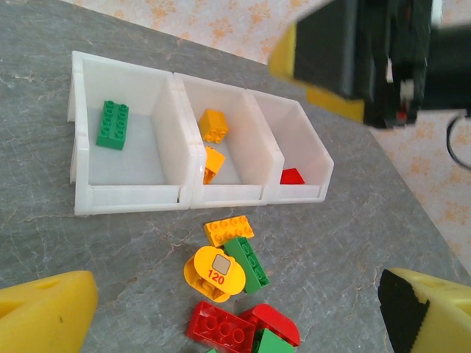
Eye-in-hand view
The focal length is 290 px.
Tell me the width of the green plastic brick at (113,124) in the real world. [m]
Around 0.031 meters.
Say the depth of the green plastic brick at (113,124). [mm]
Around 365 millimeters.
